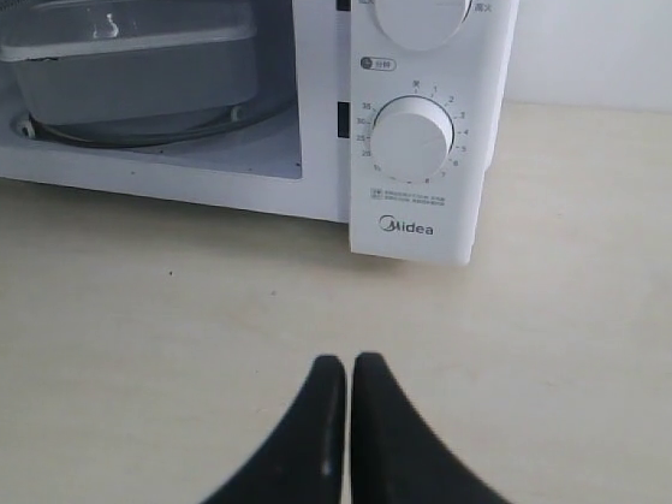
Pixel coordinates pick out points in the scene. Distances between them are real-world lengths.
### How distant is the point at (x=245, y=212) from the point at (x=42, y=58)? Reply in plain English.
18.0 centimetres

### What's the spatial distance between the point at (x=34, y=120) and the point at (x=238, y=122)? Reply in plain English.
About 16.1 centimetres, straight-line.

### Is it the case that the point at (x=167, y=484) is closer to the camera than the point at (x=34, y=120)? Return a boolean.
true

### Could you estimate how far the point at (x=221, y=497) is from the camera? Reply in plain English.
Depth: 7.1 centimetres.

### Give me the depth of the point at (x=245, y=212). Reply in plain English.
It's about 48.2 centimetres away.

